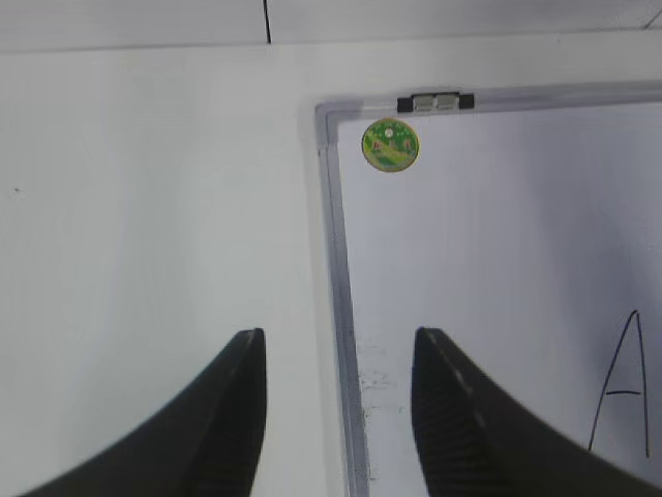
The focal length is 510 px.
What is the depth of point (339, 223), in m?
0.456
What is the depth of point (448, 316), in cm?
44.0
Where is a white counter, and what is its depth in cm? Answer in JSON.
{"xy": [156, 207], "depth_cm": 45.9}
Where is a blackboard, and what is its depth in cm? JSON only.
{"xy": [486, 250], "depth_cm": 45.6}
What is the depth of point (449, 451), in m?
0.091
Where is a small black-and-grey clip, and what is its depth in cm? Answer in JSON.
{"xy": [434, 101], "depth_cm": 48.7}
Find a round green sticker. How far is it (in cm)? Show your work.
Pixel: (390, 143)
Opposite edges: (362, 145), (419, 145)
Span in the image = 419 − 362 = 57 px
Actual span ≈ 5.4 cm
Depth = focal length × actual span / span in the image = 510 × 5.4 / 57 = 48.3 cm
